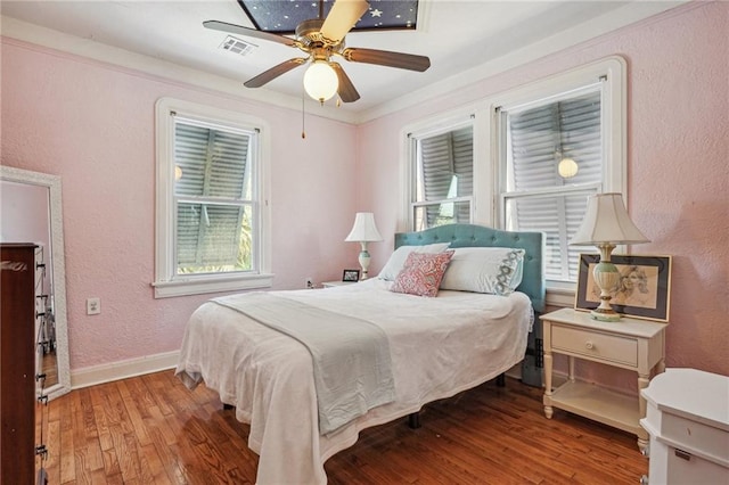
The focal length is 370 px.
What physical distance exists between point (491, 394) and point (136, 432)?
2.29 m

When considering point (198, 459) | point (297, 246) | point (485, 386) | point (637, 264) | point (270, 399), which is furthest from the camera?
point (297, 246)

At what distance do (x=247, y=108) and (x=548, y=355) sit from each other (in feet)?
11.1

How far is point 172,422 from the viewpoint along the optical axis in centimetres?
221

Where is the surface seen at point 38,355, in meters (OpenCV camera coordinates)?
(-1.49, 0.52, 1.67)

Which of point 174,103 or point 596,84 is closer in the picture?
point 596,84

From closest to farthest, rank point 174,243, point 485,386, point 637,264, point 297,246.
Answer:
1. point 637,264
2. point 485,386
3. point 174,243
4. point 297,246

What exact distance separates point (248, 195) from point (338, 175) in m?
1.12

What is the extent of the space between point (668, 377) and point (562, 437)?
885mm

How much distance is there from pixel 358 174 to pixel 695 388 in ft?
12.3

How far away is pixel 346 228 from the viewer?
4469 mm

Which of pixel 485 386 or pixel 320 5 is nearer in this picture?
pixel 320 5

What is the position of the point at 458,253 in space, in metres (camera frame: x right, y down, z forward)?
(0.75, 0.09, 2.94)

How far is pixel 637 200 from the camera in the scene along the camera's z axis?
2.35 metres

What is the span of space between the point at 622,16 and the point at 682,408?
243 cm

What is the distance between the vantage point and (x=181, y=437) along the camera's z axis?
2047 mm

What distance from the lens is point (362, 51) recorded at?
1.98 meters

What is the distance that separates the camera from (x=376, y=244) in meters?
4.29

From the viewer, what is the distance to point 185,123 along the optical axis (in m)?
3.37

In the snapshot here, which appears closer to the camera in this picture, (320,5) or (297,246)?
(320,5)

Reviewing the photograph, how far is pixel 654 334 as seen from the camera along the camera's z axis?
192 centimetres

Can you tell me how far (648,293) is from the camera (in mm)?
2219

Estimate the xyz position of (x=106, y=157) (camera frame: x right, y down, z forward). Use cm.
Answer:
(-205, -67, 290)
